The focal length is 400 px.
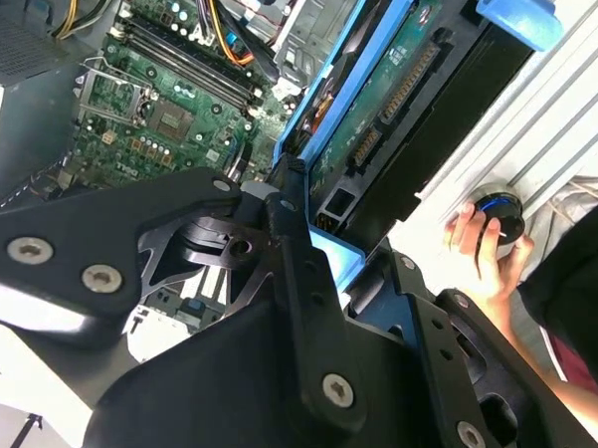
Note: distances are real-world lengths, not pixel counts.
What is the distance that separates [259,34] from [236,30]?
0.070 feet

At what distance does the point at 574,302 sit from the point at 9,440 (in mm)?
1545

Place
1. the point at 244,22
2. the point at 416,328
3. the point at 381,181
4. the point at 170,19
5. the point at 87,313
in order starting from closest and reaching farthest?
1. the point at 87,313
2. the point at 416,328
3. the point at 381,181
4. the point at 244,22
5. the point at 170,19

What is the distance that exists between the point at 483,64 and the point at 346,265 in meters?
0.070

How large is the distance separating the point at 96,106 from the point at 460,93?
423 millimetres

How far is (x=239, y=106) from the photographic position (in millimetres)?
421

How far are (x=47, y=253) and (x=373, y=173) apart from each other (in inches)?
3.38

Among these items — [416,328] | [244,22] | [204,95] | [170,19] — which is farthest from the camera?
[204,95]

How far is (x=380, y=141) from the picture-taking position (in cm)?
11.5

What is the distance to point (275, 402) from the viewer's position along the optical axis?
0.214 feet

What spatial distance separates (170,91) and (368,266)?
363 millimetres

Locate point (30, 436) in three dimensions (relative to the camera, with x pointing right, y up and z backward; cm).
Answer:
(-83.5, -66.1, -122.3)

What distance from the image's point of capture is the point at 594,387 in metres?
0.737

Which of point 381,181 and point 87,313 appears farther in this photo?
point 381,181

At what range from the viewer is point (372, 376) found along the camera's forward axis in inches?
3.06

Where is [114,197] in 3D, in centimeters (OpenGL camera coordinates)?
(-4.0, 0.6, -8.5)

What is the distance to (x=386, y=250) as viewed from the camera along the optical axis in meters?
0.130

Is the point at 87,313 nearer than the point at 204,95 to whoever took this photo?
Yes

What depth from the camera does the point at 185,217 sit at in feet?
0.309

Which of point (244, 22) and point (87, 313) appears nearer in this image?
point (87, 313)

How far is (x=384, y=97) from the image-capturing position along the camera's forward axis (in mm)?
111

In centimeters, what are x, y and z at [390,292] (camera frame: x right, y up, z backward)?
(2.7, -2.0, -11.6)

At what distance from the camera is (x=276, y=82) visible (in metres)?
0.345
